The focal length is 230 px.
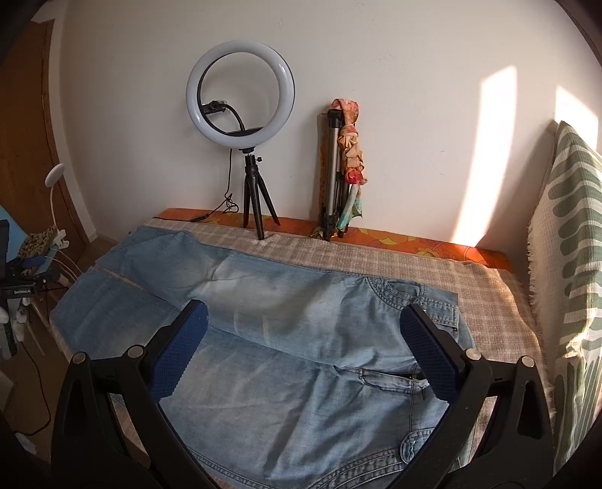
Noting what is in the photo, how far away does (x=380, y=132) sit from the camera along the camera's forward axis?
0.46 metres

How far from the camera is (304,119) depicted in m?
0.49

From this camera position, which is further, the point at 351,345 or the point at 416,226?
the point at 416,226

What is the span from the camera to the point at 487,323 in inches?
12.51

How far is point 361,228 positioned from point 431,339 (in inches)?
21.68

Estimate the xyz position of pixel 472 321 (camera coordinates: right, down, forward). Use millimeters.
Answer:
(325, 159, 333)

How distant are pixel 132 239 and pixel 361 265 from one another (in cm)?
70.3

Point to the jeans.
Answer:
(301, 331)

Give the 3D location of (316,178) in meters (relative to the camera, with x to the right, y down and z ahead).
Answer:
(0.037, -0.150, 0.571)

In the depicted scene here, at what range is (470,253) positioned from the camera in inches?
19.75

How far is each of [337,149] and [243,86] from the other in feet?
0.97

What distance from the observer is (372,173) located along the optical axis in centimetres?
51.8

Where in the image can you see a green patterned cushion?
[572,263]

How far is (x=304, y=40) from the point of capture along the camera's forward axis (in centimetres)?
38.2

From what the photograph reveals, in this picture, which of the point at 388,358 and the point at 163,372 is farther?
the point at 388,358

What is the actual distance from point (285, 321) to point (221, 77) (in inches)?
23.35

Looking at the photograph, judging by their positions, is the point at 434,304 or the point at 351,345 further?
the point at 434,304

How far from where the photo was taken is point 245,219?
62.2cm

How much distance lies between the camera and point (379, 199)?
1.803 feet
